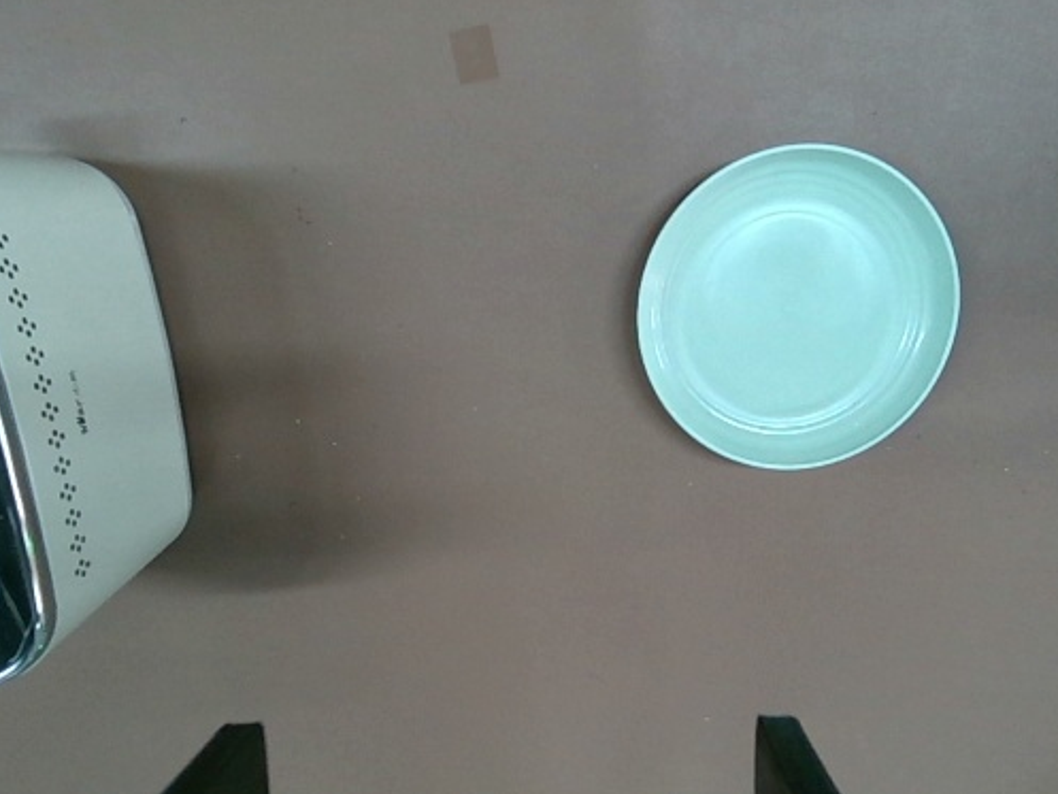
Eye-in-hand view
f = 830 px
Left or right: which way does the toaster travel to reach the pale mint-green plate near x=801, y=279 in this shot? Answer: Right.
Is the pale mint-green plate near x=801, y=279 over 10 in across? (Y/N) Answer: N.
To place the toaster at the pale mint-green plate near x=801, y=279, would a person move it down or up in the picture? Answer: Up.
